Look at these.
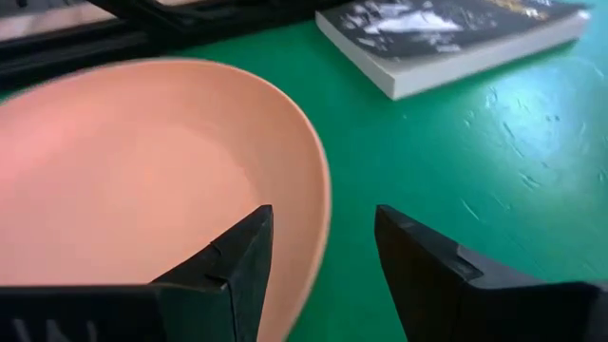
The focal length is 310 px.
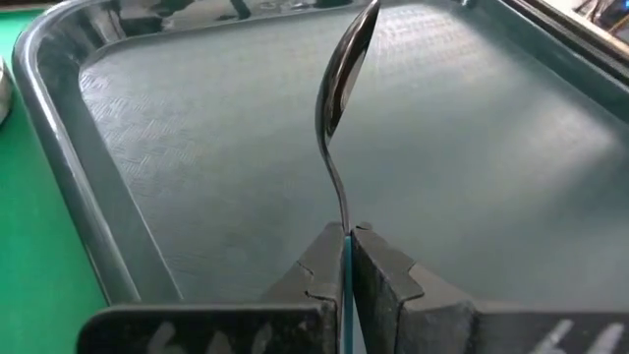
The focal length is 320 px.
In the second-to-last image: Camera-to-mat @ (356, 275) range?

about 15.6cm

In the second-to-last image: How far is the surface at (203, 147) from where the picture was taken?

about 21.8cm

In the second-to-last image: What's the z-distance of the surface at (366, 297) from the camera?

about 14.8cm

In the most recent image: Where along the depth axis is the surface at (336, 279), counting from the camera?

about 6.7cm

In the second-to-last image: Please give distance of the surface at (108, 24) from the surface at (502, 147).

about 38.8cm

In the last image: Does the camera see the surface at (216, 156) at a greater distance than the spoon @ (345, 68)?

yes

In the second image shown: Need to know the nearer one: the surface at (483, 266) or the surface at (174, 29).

the surface at (483, 266)

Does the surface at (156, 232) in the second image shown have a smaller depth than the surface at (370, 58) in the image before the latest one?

yes

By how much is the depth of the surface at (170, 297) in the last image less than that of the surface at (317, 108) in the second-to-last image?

11.1cm

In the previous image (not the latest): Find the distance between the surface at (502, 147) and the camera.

about 20.4cm

